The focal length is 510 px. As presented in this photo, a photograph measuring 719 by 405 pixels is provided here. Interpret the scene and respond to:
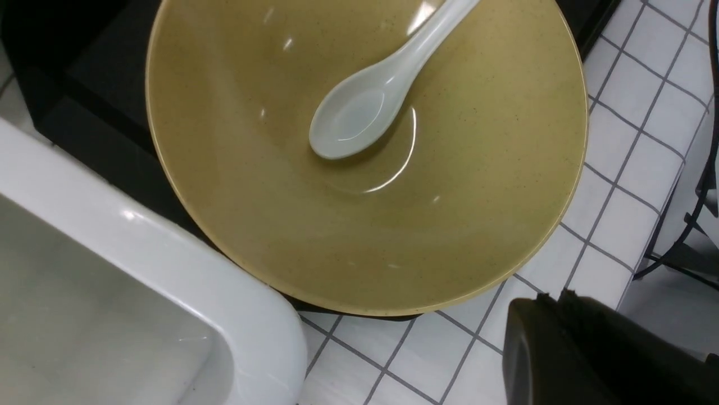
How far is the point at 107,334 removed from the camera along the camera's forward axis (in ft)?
0.950

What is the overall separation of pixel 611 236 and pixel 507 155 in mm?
123

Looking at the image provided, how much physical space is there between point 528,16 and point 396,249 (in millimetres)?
149

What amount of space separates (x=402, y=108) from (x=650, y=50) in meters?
0.209

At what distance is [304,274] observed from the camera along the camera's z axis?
253mm

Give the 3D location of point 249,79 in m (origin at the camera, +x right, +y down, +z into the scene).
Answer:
(-0.065, -0.075, 0.295)

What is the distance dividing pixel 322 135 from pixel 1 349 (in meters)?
0.216

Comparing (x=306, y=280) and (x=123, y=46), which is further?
(x=123, y=46)

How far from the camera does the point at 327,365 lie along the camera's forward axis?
0.307 meters

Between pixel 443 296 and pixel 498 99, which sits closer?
pixel 443 296

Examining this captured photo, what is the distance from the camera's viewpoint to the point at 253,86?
0.298 meters

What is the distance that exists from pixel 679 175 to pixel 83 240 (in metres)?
0.388

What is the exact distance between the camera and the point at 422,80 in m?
0.324

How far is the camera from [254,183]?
284 mm

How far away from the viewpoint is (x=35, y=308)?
285mm

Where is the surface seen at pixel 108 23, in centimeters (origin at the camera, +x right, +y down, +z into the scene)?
(-15.9, -11.7, 32.0)

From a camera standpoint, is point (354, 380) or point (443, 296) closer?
point (443, 296)

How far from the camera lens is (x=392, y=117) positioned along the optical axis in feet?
1.035

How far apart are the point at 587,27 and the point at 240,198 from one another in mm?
281

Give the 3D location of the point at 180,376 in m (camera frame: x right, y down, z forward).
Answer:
(-0.104, 0.096, 0.292)

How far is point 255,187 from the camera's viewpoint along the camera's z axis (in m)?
0.284
